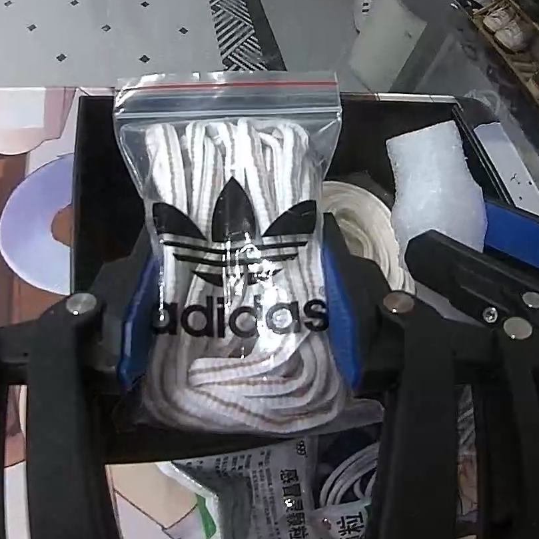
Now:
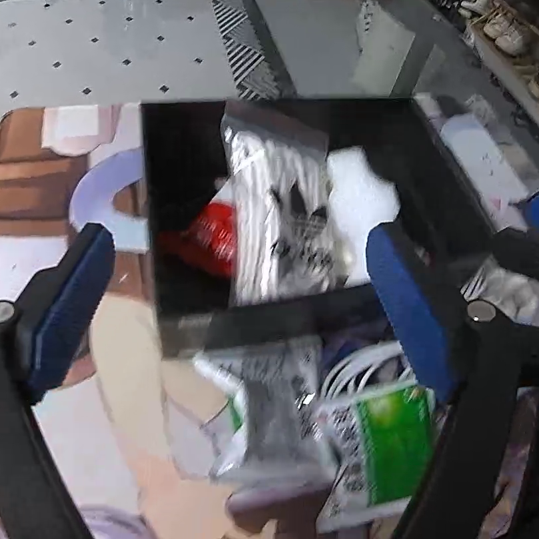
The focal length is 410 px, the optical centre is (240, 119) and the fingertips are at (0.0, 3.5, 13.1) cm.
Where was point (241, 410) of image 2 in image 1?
[215, 514]
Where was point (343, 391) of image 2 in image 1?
[348, 494]
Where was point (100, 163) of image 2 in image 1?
[41, 168]
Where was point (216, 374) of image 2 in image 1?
[181, 471]
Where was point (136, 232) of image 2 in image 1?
[65, 268]
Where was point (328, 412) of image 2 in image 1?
[332, 520]
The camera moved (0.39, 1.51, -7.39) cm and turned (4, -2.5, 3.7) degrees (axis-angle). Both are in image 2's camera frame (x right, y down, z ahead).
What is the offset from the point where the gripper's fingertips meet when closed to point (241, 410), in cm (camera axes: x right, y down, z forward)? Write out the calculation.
In image 1: (215, 514)
Lens distortion: too large to triangulate
Depth ≈ 15.4 cm
Right of the camera ≈ 0.0 cm
Down from the camera ≈ 13.4 cm
Offset = (right, down, depth) - fingertips = (0.0, 13.4, 15.4) - (0.0, 3.5, 13.1) = (0.0, 9.9, 2.3) cm
Is that point where the fingertips would close? no
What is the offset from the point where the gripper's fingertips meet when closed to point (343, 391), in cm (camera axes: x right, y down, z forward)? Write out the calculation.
In image 1: (348, 494)
Lens distortion: too large to triangulate
Depth ≈ 17.2 cm
Right of the camera ≈ 5.3 cm
Down from the camera ≈ 14.0 cm
Offset = (right, down, depth) - fingertips = (5.3, 14.0, 17.2) - (0.0, 3.5, 13.1) = (5.3, 10.5, 4.1) cm
Is that point where the fingertips would close? no
